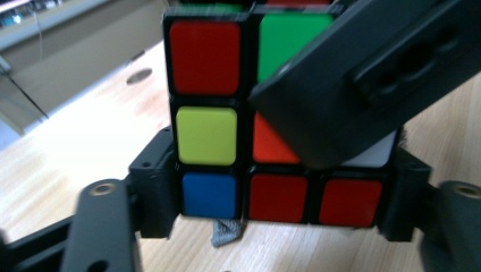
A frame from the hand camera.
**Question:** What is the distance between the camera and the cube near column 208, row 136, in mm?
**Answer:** 75 mm

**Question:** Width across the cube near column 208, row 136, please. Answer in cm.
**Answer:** 2 cm

